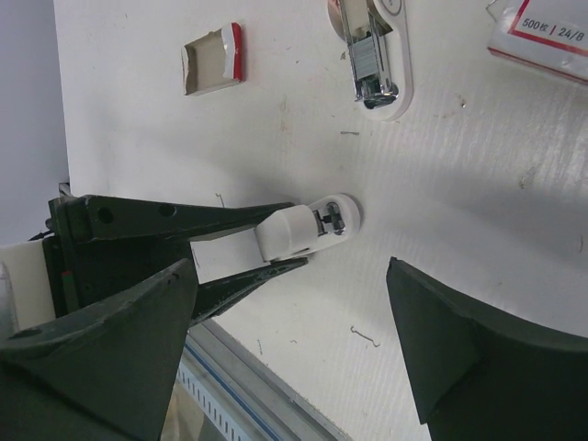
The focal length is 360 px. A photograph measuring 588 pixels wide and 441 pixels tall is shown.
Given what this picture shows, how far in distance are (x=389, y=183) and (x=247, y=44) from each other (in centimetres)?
14.6

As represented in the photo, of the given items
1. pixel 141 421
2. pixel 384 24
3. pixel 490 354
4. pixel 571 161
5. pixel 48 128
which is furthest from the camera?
pixel 48 128

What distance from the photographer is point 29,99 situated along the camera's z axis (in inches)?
24.89

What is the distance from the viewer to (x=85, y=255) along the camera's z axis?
162 millimetres

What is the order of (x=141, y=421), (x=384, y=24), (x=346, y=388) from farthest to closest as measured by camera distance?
(x=346, y=388) > (x=384, y=24) > (x=141, y=421)

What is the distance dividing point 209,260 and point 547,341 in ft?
0.968

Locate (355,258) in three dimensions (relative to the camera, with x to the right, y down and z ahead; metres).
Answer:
(0.035, 0.021, 0.210)

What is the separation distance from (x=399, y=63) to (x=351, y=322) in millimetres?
147

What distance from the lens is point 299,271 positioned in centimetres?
24.5

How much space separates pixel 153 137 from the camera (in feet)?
1.224

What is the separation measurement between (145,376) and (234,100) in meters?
0.216

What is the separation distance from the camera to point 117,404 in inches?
3.26

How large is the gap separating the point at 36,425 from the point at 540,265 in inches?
6.58

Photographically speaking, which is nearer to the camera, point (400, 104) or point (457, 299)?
point (457, 299)

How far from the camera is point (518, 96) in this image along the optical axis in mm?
140

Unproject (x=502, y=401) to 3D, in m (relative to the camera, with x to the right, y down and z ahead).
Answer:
(0.040, 0.035, 0.069)

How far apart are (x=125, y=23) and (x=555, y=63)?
41.0 centimetres

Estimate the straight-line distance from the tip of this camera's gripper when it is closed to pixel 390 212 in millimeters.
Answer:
69

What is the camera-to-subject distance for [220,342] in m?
0.341

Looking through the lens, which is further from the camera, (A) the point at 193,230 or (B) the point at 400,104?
(A) the point at 193,230

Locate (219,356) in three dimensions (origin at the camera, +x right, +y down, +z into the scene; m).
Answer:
(-0.074, 0.130, 0.347)

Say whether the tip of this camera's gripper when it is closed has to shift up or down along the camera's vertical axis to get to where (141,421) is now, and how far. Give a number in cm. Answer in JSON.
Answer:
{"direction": "down", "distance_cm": 3.6}

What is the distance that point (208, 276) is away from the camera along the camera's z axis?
1.102ft

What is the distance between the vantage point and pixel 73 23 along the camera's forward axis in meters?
0.502

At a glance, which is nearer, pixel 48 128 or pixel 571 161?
pixel 571 161

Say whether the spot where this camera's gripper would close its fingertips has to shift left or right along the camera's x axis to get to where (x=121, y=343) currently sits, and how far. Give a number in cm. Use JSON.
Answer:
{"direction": "left", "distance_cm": 4.0}

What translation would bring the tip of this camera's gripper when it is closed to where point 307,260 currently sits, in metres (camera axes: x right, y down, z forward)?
(0.009, 0.006, 0.079)
